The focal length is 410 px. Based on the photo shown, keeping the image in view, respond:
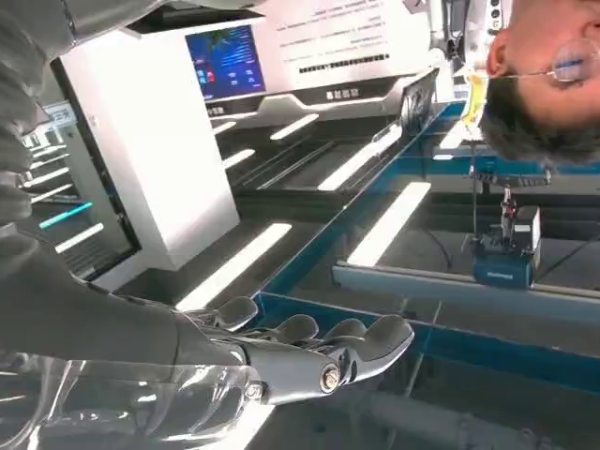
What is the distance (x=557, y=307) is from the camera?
1.975m

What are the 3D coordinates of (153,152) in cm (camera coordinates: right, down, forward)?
(-118.6, -58.8, 329.0)

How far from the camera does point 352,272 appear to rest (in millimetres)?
2561

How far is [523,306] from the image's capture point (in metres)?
2.056

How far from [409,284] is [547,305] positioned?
0.708 meters

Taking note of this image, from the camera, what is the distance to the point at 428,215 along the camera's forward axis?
330.5cm

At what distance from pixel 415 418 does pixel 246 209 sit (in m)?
2.779

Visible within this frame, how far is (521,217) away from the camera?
72.30 inches

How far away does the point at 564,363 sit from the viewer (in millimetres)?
1733

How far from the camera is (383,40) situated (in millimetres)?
5578

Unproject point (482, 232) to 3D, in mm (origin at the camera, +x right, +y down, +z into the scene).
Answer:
(917, 35, 2022)

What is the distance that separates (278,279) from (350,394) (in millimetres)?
829

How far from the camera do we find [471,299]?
86.50 inches

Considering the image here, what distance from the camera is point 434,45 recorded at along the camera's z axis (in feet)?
5.842

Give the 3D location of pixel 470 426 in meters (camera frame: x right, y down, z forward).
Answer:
(0.750, 0.887, 1.758)
